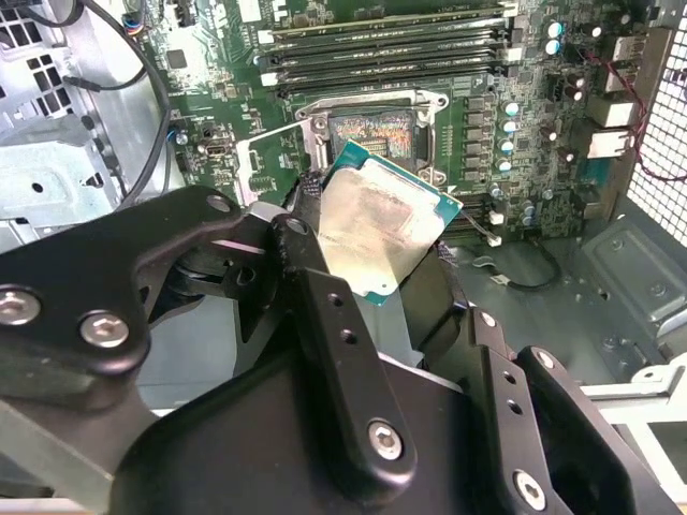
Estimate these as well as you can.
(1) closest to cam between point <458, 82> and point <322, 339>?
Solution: Point <322, 339>.
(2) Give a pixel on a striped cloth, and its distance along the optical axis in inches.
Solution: Not in view.
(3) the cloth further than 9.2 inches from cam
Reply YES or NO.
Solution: No cloth in this image.
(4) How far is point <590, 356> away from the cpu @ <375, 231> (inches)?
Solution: 7 inches.
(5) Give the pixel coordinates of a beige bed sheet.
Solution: Can't see any beige bed sheet.
